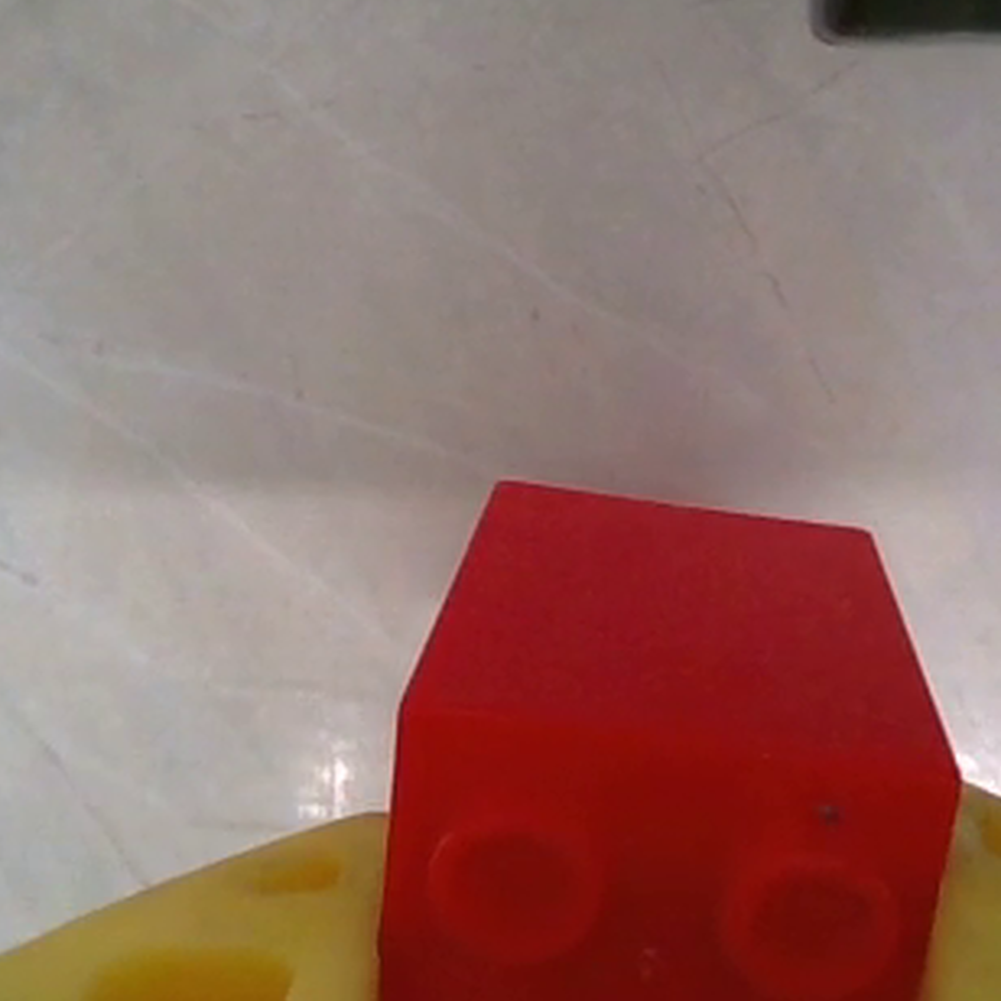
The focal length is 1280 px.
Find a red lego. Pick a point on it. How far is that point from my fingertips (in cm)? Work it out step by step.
Where the fingertips would meet: pixel (635, 877), depth ≈ 9.3 cm
Red lego: pixel (677, 794), depth ≈ 7.0 cm
Forward = object depth - fingertip depth = 7.0 - 9.3 = -2.3 cm
Right of the fingertips ≈ 0.2 cm
Down from the fingertips ≈ -1.3 cm
Straight-line distance = sqrt(forward^2 + right^2 + down^2) = sqrt((-2.3)^2 + 0.2^2 + (-1.3)^2) = 2.6 cm
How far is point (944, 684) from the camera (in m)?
0.131
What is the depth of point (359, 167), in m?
0.120
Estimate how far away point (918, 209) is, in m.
0.120
